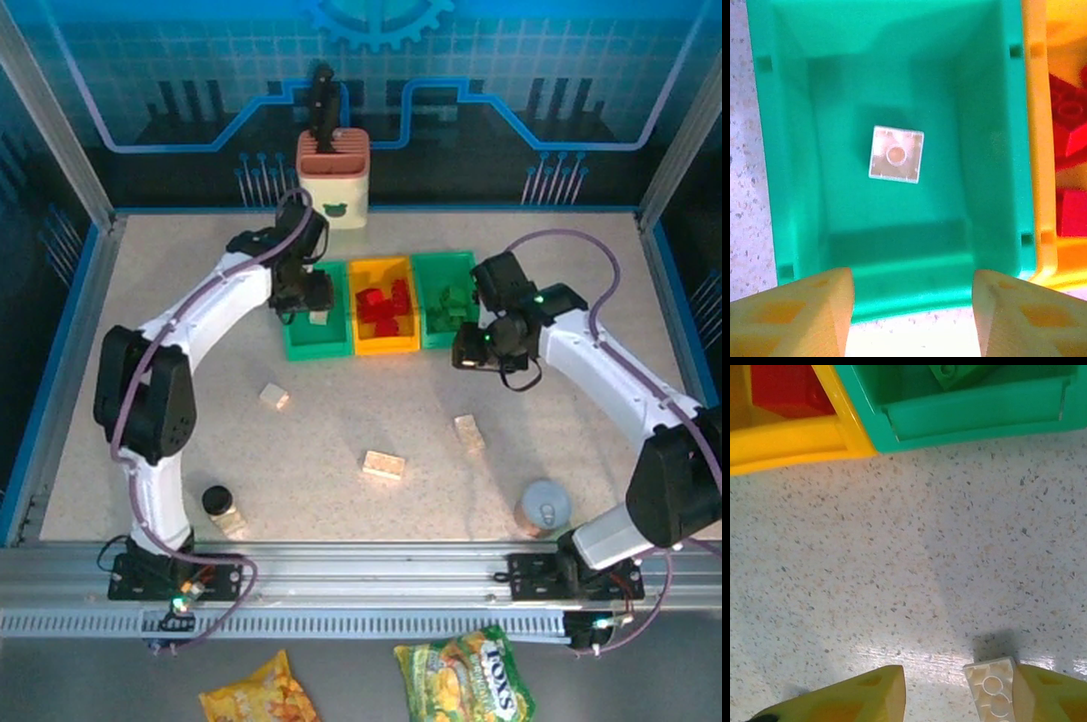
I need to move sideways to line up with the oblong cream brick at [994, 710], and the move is one inch right.
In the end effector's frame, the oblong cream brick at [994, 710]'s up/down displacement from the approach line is four inches down.
